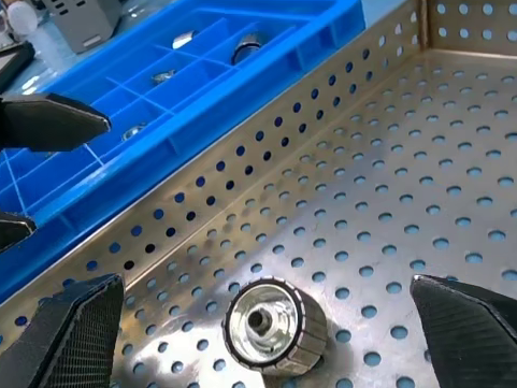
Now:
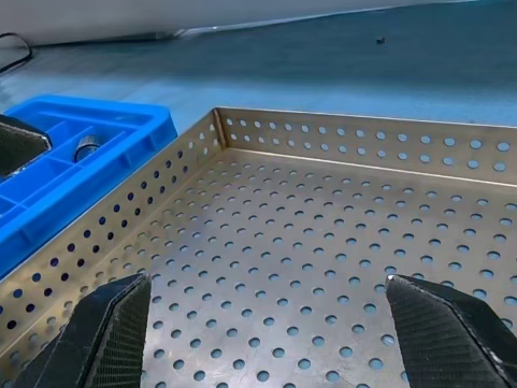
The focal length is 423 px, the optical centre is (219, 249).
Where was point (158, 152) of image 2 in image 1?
[338, 49]
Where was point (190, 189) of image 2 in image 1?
[373, 103]
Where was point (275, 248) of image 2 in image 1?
[498, 193]
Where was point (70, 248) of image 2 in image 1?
[219, 167]
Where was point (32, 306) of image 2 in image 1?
[173, 230]
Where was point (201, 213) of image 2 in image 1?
[385, 135]
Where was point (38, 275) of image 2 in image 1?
[181, 195]
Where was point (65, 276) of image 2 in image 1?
[210, 199]
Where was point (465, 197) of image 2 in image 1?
out of view
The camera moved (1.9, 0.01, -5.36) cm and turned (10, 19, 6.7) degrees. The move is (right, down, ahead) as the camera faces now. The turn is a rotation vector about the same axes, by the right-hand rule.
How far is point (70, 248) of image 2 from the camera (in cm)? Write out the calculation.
Same point in image 1: (219, 167)
Lens distortion: small
With the camera's turn undone = (219, 167) rotated by (-10, -19, -6.7) degrees = (69, 249)
Parallax in x = 69 − 70 = -1 px, too small to triangulate
Depth by eye ≈ 27.9 cm
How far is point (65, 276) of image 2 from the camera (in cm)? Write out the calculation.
Same point in image 1: (210, 199)
Lens distortion: small
With the camera's turn undone = (210, 199) rotated by (-10, -19, -6.7) degrees = (62, 283)
Parallax in y = 283 − 276 = 7 px, too small to triangulate
Depth by eye ≈ 28.0 cm
